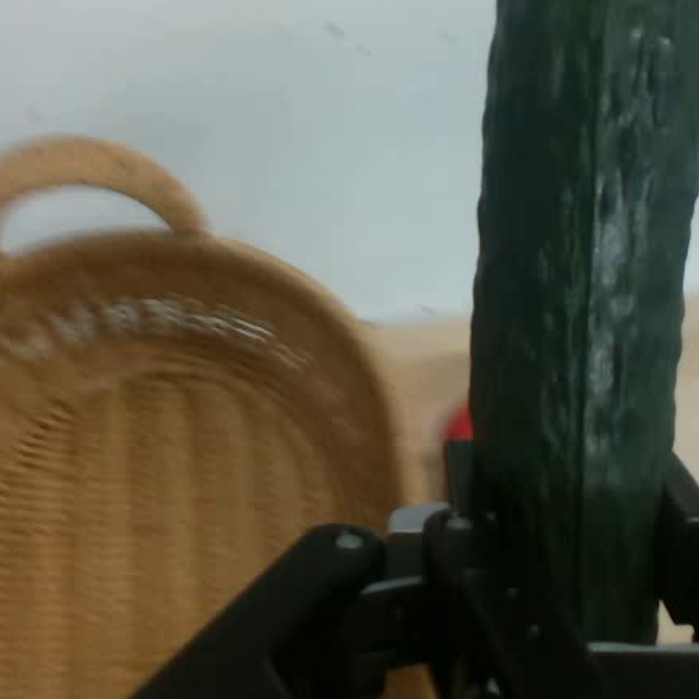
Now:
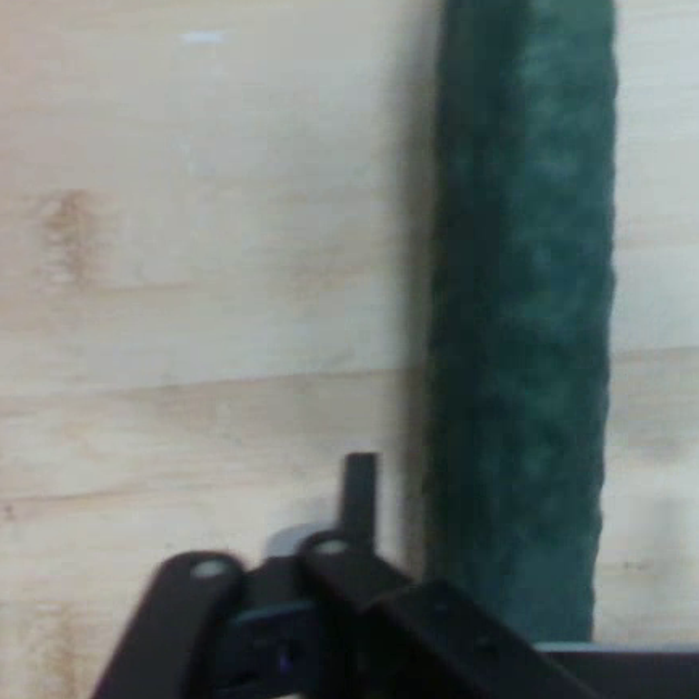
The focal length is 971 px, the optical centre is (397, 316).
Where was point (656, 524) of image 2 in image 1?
out of view
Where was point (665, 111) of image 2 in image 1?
out of view
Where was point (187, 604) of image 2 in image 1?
on the gripper
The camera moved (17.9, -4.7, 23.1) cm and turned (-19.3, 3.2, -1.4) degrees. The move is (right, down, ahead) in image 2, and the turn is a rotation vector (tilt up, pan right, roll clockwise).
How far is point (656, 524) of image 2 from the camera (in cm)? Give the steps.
In image 1: out of view, so can't triangulate
Estimated depth ≈ 22.7 cm
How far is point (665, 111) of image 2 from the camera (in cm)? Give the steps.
In image 1: out of view, so can't triangulate
Estimated depth ≈ 23.2 cm
